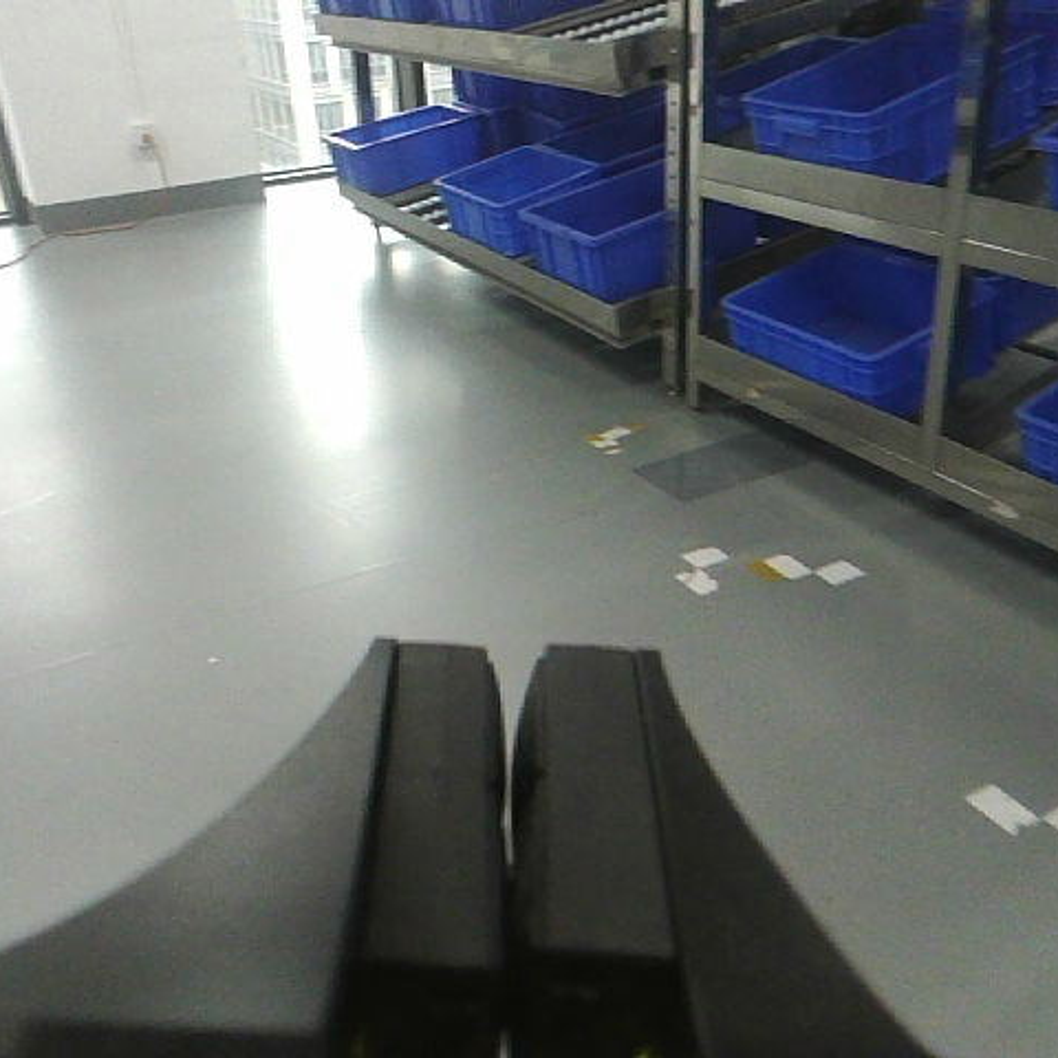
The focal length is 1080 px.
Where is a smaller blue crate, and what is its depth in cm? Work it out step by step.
Pixel: (486, 197)
Endpoints: (453, 225), (598, 172)
Size in the image = √((598 − 453)² + (225 − 172)²) = 154 px
Real size ≈ 40.4 cm
Depth = focal length × real size / size in the image = 1080 × 40.4 / 154 = 283.3 cm
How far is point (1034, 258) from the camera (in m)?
1.507
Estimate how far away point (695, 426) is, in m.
2.261
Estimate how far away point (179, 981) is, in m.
0.065
